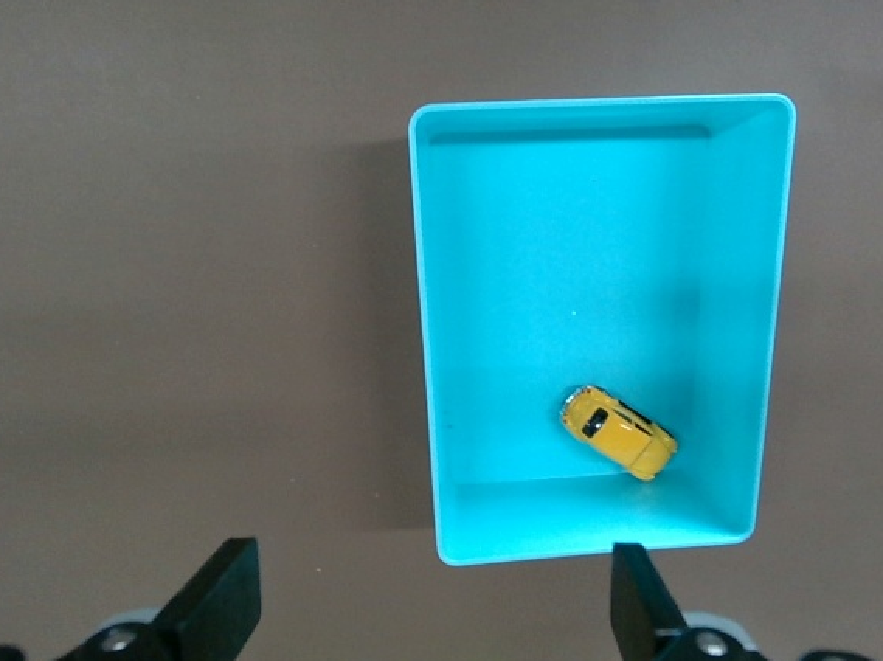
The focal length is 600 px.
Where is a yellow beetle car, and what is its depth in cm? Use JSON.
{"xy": [595, 416], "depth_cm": 48.9}
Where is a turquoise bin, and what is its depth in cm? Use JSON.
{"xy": [598, 238], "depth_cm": 48.5}
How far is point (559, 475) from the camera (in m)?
0.54
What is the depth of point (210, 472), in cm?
51.4
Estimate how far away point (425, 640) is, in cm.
57.3
